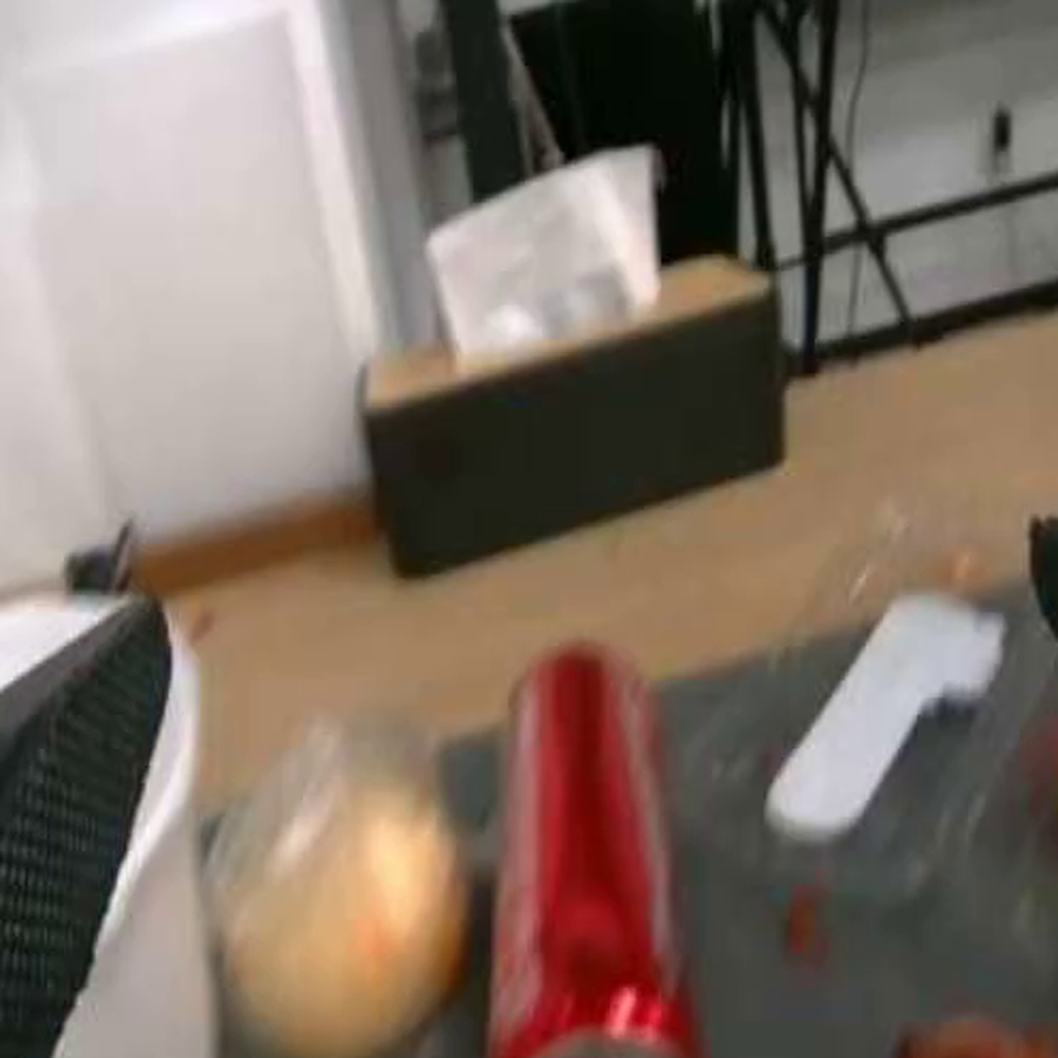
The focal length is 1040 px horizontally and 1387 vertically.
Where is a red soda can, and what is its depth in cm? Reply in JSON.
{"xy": [585, 877], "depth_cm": 26.6}
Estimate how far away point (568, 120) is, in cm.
237.6
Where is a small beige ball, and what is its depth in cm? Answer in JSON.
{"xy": [338, 896], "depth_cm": 30.3}
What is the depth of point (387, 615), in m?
0.534
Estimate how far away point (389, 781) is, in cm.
32.0
